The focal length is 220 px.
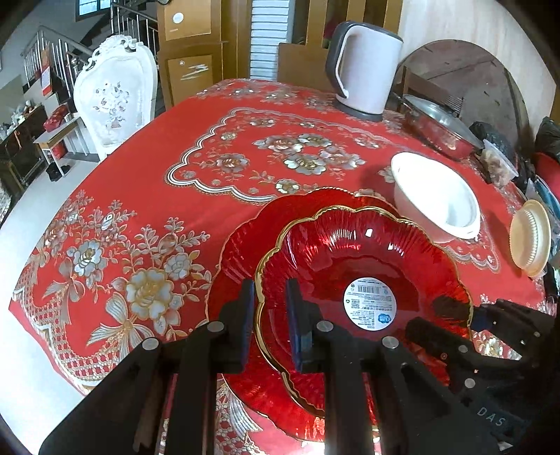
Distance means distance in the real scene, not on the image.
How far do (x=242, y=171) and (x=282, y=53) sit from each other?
3.053 feet

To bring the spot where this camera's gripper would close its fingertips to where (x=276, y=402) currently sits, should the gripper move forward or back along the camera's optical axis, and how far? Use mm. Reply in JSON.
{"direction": "back", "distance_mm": 44}

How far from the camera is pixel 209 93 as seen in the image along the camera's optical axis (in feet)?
1.623

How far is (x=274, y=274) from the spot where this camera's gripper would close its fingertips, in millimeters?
9

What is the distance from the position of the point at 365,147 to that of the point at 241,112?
0.256 meters

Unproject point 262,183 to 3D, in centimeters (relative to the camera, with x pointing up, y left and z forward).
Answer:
(5.7, 0.9, 26.2)

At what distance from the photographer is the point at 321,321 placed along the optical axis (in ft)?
0.265

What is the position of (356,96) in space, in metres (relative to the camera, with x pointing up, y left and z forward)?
(0.313, -0.205, 0.408)

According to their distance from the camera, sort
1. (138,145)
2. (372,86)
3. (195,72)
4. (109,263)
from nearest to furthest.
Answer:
1. (109,263)
2. (138,145)
3. (372,86)
4. (195,72)

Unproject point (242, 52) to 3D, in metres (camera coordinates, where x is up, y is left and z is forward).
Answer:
(0.895, 0.134, 0.812)

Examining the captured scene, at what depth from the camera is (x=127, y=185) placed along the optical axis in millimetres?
254

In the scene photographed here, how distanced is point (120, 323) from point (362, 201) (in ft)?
0.800

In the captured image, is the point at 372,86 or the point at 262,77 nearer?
the point at 372,86

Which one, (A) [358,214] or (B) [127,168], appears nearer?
(A) [358,214]

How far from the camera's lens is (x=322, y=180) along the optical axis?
27.4 cm

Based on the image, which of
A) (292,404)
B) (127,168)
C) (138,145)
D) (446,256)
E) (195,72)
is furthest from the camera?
(195,72)

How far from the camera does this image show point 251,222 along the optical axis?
16.3 centimetres

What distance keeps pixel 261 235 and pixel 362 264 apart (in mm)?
87

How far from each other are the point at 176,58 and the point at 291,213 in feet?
4.000

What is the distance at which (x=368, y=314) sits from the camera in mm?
139

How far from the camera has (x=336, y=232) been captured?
17.0cm

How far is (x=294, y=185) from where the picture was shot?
264 mm

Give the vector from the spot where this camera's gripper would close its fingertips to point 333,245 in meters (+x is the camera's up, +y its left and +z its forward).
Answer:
(0.022, -0.052, 0.039)

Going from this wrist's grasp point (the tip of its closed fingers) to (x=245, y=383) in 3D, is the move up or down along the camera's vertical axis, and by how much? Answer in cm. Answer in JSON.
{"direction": "down", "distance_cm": 4.8}

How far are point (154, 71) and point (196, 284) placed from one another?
727 millimetres

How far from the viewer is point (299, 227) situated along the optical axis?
0.512 feet

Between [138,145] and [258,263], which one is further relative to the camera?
[138,145]
